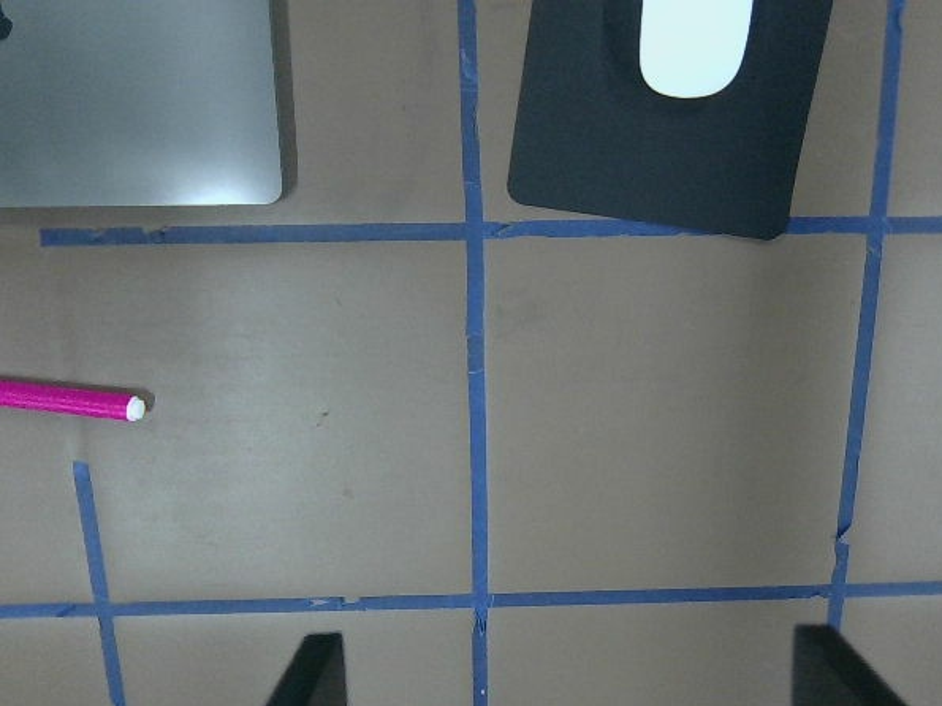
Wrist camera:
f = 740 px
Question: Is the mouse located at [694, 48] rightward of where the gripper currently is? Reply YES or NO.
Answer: YES

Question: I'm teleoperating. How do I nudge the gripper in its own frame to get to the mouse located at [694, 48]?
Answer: right 8.7 centimetres; up 21.0 centimetres; forward 26.4 centimetres

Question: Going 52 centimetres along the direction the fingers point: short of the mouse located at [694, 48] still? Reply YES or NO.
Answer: NO

